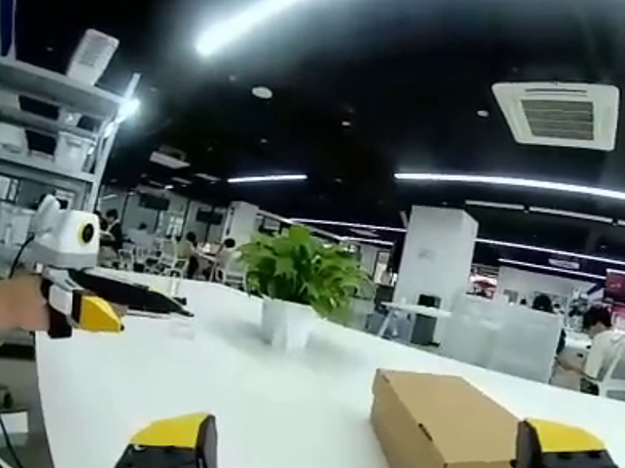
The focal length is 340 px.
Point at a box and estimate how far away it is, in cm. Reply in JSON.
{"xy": [445, 435], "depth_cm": 30.4}
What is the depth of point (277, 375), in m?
0.66
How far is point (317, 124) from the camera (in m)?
3.53
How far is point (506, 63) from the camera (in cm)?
190.3
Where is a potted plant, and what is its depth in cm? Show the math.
Pixel: (306, 277)
Opposite edges: (256, 235), (325, 316)
Apparent size = √((325 − 256)² + (316 − 235)²) = 106 px
Actual size ≈ 28.9 cm
Depth = focal length × actual size ÷ apparent size = 340 × 28.9 ÷ 106 = 92.7 cm
